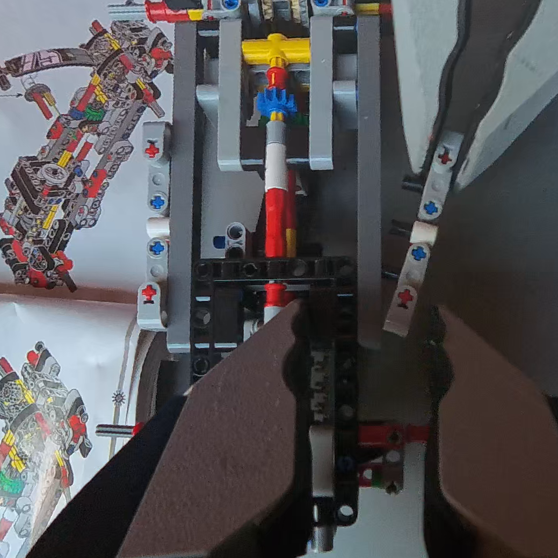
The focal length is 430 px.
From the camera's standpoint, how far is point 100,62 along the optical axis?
0.28m

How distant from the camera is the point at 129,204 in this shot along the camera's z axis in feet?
0.80

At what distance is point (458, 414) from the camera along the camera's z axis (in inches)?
3.11

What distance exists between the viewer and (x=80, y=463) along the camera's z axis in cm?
19.4

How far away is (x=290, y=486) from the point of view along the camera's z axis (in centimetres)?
6.9

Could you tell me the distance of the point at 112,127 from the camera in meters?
0.26

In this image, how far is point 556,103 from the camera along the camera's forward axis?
178 millimetres

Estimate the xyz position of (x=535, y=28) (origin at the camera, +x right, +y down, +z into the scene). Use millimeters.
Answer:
(68, -64, 113)

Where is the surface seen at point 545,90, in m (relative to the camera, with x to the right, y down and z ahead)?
(0.077, -0.053, 0.120)

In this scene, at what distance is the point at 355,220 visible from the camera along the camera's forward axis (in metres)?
0.20

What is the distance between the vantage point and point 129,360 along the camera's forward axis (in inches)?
7.58
